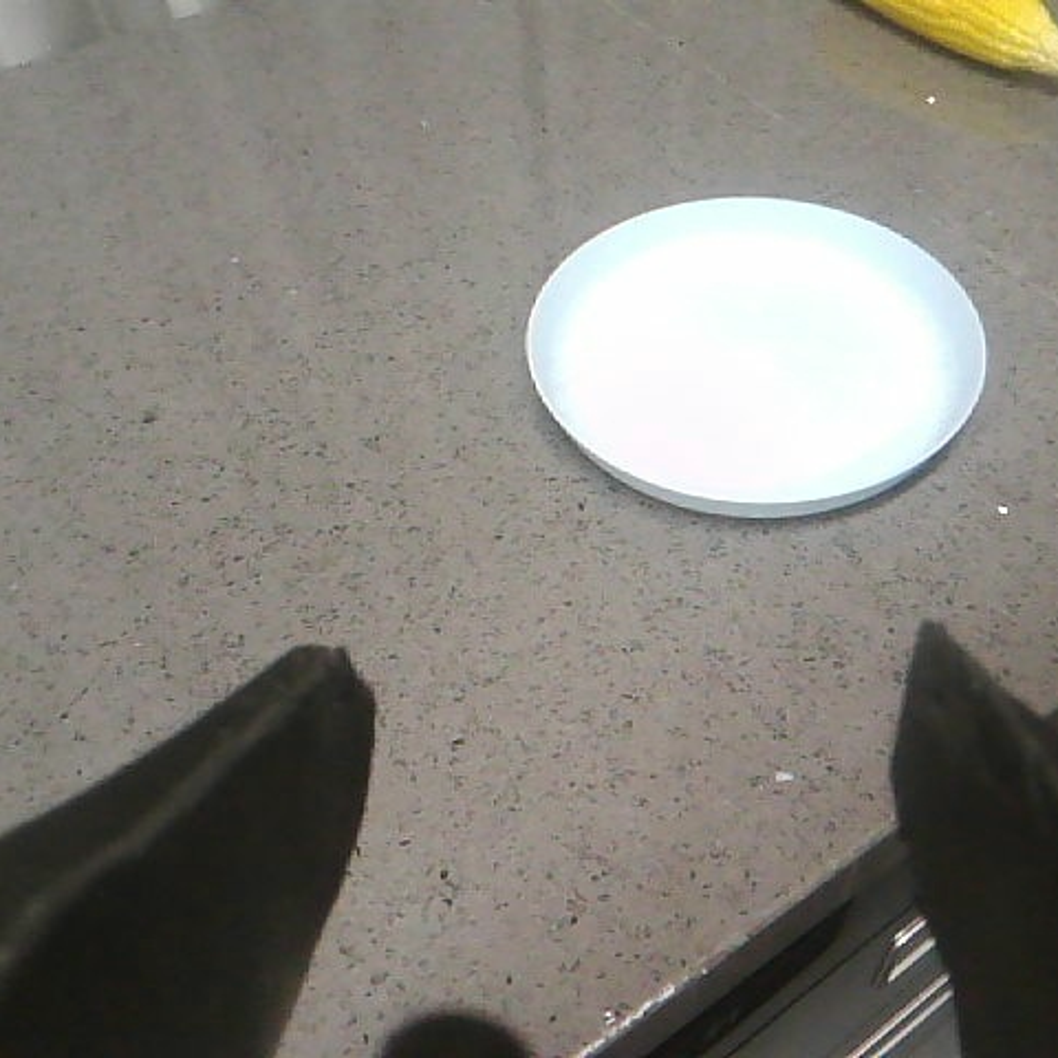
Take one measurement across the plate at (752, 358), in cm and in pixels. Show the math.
Real size ≈ 17.9 cm
Edge pixels: (530, 358), (986, 358)
Size in pixels = 986 - 530 = 456 px
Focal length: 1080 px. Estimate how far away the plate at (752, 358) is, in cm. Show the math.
Depth = focal length × real size / size in pixels = 1080 × 17.9 / 456 = 42.4 cm
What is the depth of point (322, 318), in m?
0.48
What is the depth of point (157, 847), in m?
0.08
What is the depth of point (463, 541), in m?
0.39
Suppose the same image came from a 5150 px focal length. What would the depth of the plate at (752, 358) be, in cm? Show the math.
Depth = focal length × real size / size in pixels = 5150 × 17.9 / 456 = 202.2 cm
